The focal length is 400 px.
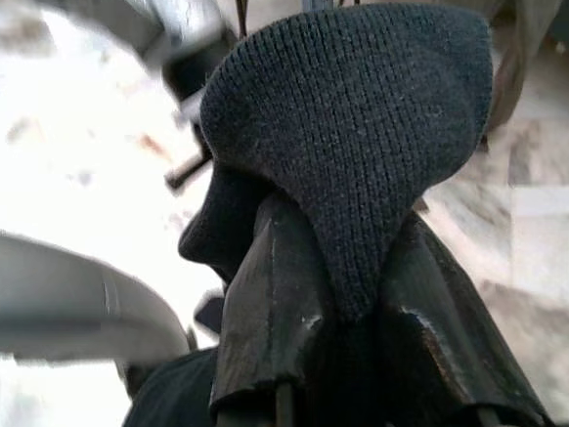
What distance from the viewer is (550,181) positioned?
1.049 metres

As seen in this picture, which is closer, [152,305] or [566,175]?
[152,305]

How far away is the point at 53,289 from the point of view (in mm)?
303

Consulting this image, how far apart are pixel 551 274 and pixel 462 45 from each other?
3.357 feet

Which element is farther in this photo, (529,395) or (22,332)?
(22,332)

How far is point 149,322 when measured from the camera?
397 mm

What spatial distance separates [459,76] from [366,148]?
0.025m

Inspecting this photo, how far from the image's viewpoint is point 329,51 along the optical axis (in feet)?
0.215

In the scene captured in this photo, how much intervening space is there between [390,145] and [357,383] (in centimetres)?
3.8

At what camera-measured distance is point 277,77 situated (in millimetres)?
68

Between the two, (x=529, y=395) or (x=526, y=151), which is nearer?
(x=529, y=395)

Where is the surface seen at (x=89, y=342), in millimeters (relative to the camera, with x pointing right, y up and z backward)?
(-169, -112, -342)

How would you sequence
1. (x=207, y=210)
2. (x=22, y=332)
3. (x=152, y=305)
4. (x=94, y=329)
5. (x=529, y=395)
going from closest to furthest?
1. (x=529, y=395)
2. (x=207, y=210)
3. (x=22, y=332)
4. (x=94, y=329)
5. (x=152, y=305)

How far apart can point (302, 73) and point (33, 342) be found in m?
0.326

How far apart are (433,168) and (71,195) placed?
122.9cm

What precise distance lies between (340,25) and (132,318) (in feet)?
1.202

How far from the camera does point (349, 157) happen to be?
6.2 cm

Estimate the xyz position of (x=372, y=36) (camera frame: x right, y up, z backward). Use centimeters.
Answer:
(1.5, 3.0, -6.6)

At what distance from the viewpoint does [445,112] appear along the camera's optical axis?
66mm

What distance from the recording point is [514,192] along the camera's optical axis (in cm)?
103.6

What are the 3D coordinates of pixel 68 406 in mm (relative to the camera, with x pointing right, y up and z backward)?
(-428, -385, -784)

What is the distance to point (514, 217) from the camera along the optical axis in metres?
0.990

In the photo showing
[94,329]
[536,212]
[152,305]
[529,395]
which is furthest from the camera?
[536,212]
